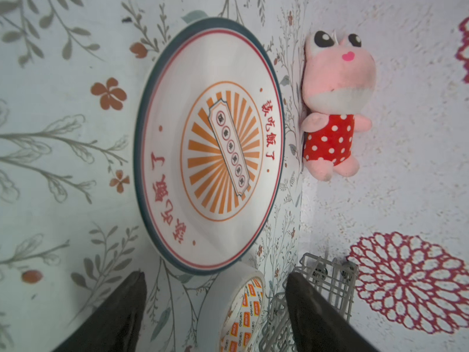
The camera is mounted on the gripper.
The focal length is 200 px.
1. Which way should the wrist camera pan, right or left, to bring the plush toy located at (338, 79) to the middle of the image?
right
2. In the picture, is moving to the plush toy located at (338, 79) from the centre a move towards or away from the left edge?
away from
